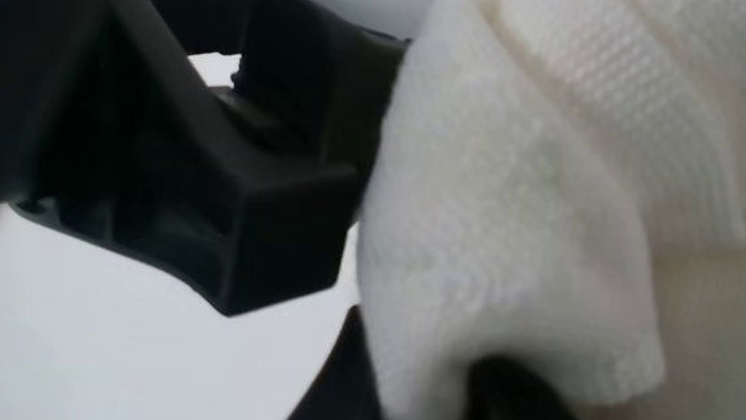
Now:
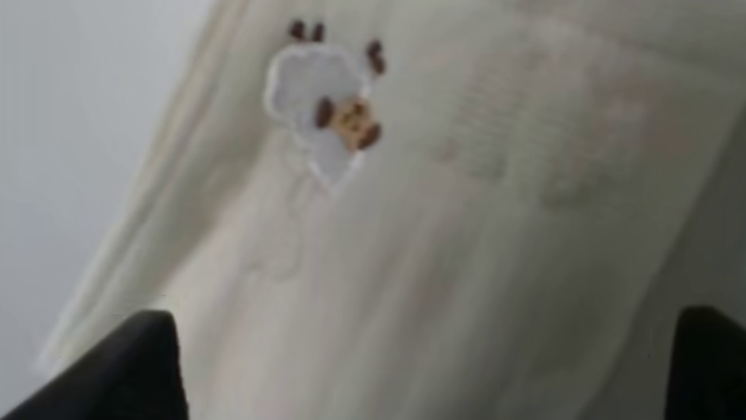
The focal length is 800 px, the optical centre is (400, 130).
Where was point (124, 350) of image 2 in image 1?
on the gripper
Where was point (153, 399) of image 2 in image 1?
on the gripper
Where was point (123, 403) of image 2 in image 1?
on the gripper
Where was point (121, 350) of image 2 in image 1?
on the gripper
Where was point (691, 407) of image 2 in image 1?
on the gripper
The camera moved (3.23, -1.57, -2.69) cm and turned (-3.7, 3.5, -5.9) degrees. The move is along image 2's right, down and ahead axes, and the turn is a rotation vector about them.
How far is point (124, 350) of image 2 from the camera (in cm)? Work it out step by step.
Same point in image 1: it moves with the camera, so can't triangulate
Depth: about 10.0 cm
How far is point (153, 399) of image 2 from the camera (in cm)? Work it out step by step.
Same point in image 1: it moves with the camera, so can't triangulate
Depth: about 9.6 cm
